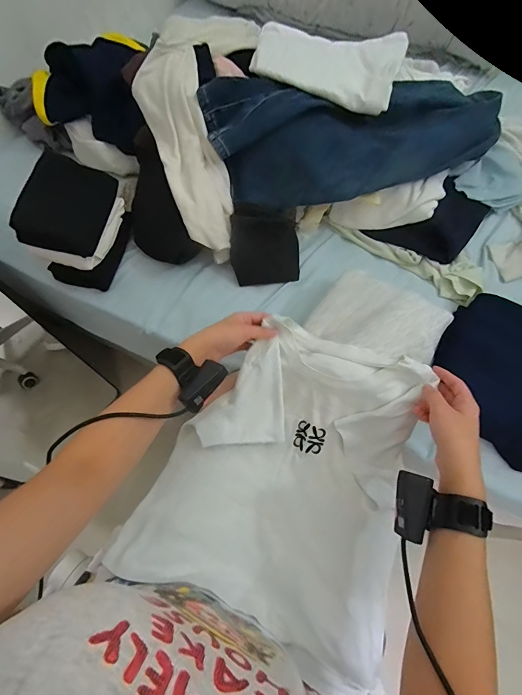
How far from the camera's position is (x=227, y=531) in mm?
489

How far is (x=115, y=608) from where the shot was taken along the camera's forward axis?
0.751ft

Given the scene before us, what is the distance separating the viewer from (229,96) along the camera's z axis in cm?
61.5

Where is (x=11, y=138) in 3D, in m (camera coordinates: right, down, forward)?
(-0.604, -0.505, 0.832)

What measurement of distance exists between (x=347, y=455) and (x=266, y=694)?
12.55 inches

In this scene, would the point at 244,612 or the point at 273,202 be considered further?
the point at 273,202

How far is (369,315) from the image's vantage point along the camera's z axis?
1.772ft

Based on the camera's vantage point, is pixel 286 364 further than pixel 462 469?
Yes

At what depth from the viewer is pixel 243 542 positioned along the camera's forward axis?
1.590 feet

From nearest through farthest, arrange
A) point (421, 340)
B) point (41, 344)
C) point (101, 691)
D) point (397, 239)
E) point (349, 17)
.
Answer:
point (101, 691), point (421, 340), point (397, 239), point (349, 17), point (41, 344)

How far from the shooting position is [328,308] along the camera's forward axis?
0.576 metres

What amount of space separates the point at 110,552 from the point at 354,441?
37.9 centimetres

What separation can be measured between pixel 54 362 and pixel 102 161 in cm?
86.6

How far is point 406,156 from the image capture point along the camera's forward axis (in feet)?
2.030

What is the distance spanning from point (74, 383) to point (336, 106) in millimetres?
1259

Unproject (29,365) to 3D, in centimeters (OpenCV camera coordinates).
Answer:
(-94.7, 7.6, 141.0)

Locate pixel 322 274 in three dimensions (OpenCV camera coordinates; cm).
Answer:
(12.5, -14.7, 69.8)

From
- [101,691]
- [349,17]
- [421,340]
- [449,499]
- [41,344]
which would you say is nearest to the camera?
[101,691]

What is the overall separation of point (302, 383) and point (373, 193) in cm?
40.9

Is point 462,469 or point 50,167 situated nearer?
point 462,469

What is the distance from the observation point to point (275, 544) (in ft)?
1.586

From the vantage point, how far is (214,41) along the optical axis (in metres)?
0.760

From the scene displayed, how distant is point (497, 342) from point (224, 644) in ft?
2.004
